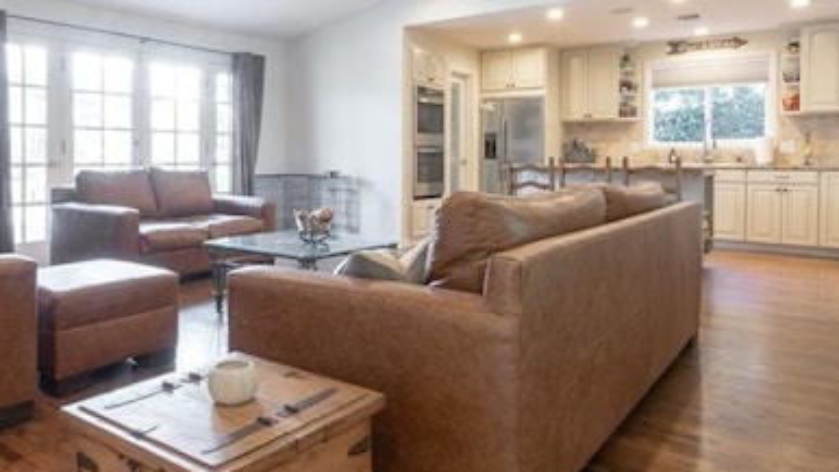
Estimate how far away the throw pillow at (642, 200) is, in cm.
251.2
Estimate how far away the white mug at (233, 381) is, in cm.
138.5
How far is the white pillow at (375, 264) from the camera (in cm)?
184.1
